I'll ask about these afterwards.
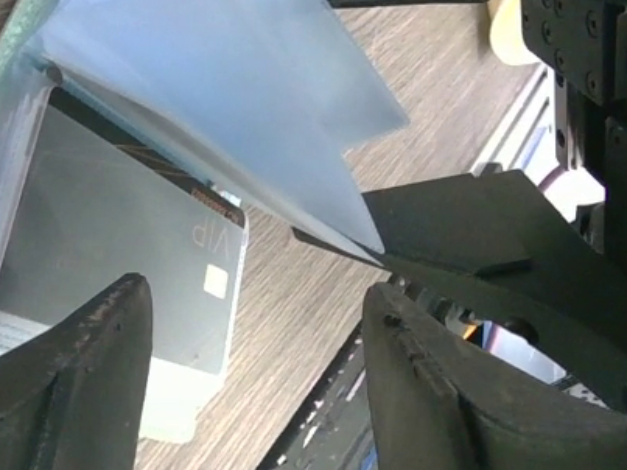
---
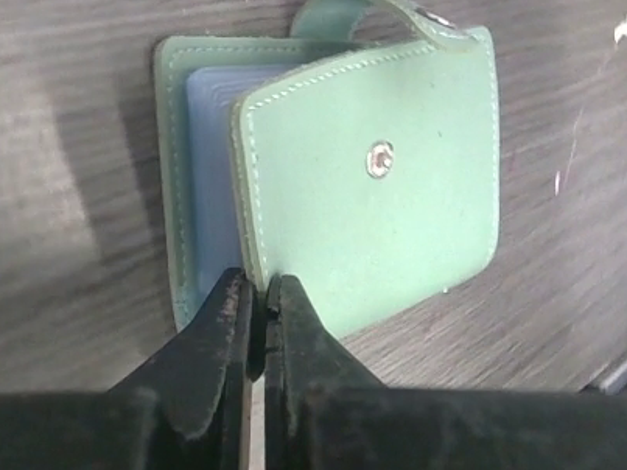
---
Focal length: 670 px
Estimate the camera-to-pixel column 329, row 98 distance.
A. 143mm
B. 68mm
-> A
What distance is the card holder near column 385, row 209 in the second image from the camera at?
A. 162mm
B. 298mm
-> A
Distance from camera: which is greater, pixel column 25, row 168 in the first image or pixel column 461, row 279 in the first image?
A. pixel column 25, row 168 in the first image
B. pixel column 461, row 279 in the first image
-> B
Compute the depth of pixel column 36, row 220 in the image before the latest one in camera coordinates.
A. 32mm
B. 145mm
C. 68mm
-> B
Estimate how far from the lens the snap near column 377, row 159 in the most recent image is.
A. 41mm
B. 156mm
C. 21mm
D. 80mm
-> B
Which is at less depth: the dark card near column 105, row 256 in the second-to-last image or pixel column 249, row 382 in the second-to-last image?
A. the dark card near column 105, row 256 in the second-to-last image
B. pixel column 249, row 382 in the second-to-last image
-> A
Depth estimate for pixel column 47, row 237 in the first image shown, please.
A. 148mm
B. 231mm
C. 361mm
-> A
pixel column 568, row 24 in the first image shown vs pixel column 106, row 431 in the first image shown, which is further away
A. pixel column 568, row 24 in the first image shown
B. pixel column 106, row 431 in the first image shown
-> A
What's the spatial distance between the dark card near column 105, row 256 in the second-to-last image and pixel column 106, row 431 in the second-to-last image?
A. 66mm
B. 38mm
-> A
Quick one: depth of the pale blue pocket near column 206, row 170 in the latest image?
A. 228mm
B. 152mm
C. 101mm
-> B
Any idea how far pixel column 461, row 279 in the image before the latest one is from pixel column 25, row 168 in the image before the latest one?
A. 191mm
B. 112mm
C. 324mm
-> B
